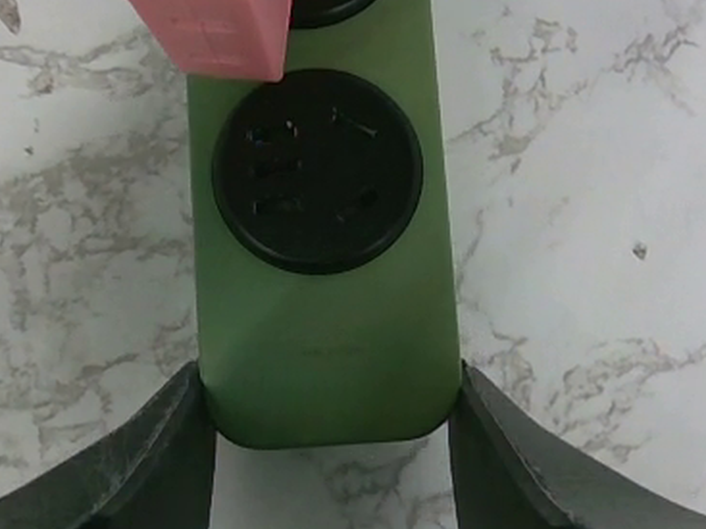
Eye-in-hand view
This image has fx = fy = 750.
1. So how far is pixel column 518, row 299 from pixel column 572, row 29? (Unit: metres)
0.071 m
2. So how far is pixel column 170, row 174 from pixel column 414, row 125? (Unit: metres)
0.060 m
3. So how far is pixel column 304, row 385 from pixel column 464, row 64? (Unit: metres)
0.095 m
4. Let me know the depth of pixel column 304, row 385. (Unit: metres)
0.128 m
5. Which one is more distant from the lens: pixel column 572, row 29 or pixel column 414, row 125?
pixel column 572, row 29
